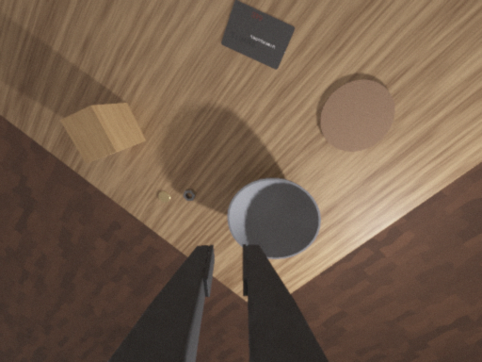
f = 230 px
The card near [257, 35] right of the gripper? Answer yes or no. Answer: Yes
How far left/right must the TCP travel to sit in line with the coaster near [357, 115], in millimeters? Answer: 170 right
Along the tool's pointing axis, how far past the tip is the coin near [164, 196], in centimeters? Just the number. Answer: 25.2
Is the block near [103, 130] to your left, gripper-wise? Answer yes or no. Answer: Yes
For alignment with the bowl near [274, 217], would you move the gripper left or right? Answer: right
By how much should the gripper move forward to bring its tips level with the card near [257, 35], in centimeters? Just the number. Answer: 24.4
